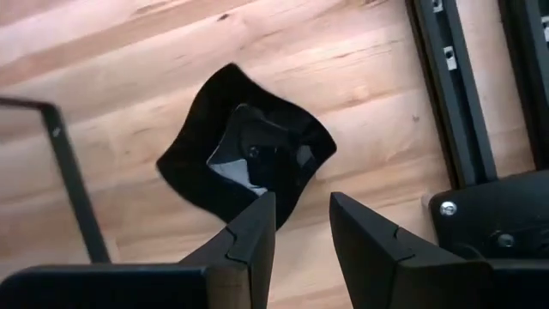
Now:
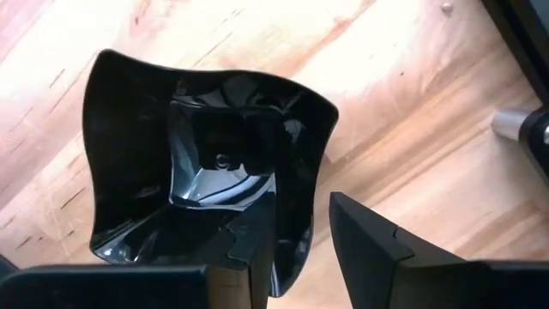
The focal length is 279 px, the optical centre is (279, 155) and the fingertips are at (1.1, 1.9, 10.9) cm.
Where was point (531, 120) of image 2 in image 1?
[437, 195]
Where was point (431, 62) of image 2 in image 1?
[396, 143]
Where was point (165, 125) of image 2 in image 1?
[229, 115]
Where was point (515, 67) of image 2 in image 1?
[443, 168]
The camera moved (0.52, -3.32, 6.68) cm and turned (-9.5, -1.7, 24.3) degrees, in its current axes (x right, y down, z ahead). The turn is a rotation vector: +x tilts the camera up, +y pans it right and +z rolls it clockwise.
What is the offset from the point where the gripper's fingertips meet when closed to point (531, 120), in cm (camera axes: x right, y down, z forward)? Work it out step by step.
Match in image 1: (437, 195)
Lens distortion: small
With the camera's turn undone = (437, 195) rotated by (9.5, 1.7, -24.3) degrees = (442, 78)
Parallax in x = 442 − 531 = -89 px
Pixels from centre = 442 − 279 = 163 px
Depth = (focal length × move right − pixels from centre × move ahead) ÷ parallax = (279 × 0.52 − 163 × 6.68) ÷ (-89) = (145.08 − 1088.84) ÷ (-89) = -943.76 ÷ (-89) = 10.6 cm
Right of the camera = (x − centre x) × depth ÷ focal length = (531 − 279) × 10.6 ÷ 279 = 9.6 cm
Down from the camera = (y − centre y) × depth ÷ focal length = (120 − 155) × 10.6 ÷ 279 = -1.3 cm
From the fingertips = (right, down, depth) − fingertips = (9.6, -1.3, 10.6) − (1.1, 1.9, 10.9) = (8.5, -3.2, -0.3) cm
Between the fingers? no
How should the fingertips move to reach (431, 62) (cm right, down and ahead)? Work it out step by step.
Match in image 1: (396, 143)
Lens distortion: small
With the camera's turn undone = (396, 143) rotated by (9.5, 1.7, -24.3) degrees = (384, 45)
Parallax in x = 384 − 431 = -47 px
Pixels from centre = 384 − 279 = 105 px
Depth = (focal length × move right − pixels from centre × move ahead) ÷ parallax = (279 × 0.52 − 105 × 6.68) ÷ (-47) = (145.08 − 701.4) ÷ (-47) = -556.32 ÷ (-47) = 11.8 cm
Right of the camera = (x − centre x) × depth ÷ focal length = (431 − 279) × 11.8 ÷ 279 = 6.4 cm
Down from the camera = (y − centre y) × depth ÷ focal length = (62 − 155) × 11.8 ÷ 279 = -3.9 cm
From the fingertips = (right, down, depth) − fingertips = (6.4, -3.9, 11.8) − (1.1, 1.9, 10.9) = (5.3, -5.8, 0.9) cm
Between the fingers? no
